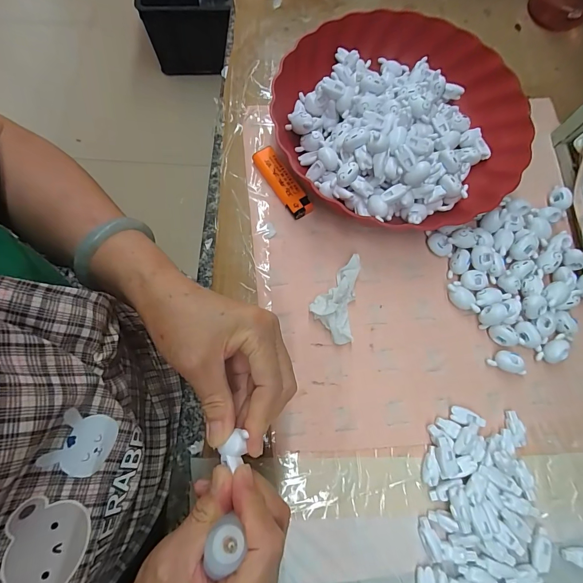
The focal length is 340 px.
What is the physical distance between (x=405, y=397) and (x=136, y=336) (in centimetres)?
25.1

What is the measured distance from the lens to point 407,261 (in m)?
0.33

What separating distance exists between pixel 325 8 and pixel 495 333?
431mm

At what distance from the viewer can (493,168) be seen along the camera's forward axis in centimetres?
34.8

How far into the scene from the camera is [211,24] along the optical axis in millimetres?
1040

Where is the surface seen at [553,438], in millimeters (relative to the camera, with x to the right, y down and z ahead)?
(226, 127, 294)

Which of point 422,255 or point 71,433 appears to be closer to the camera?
point 71,433

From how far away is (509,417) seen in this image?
29.2 centimetres

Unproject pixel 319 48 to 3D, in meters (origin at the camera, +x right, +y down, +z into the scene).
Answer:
(0.030, -0.257, 0.358)

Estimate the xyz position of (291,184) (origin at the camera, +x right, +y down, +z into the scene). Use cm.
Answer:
(0.0, -10.5, 33.3)

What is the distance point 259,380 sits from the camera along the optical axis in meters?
0.21

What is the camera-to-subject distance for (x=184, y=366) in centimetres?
20.8

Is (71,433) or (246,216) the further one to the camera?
(246,216)

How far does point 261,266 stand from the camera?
32.5 centimetres

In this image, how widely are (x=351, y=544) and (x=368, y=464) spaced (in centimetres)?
5.8

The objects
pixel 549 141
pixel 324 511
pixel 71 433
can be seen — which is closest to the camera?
pixel 71 433

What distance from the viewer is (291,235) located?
13.07 inches

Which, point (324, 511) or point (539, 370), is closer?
point (324, 511)

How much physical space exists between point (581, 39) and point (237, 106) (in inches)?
17.83

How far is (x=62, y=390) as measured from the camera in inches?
6.93

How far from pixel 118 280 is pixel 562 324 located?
376 mm

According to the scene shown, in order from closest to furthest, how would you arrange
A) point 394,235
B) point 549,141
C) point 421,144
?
point 421,144 → point 394,235 → point 549,141

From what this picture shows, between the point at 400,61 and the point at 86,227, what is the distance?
1.243ft
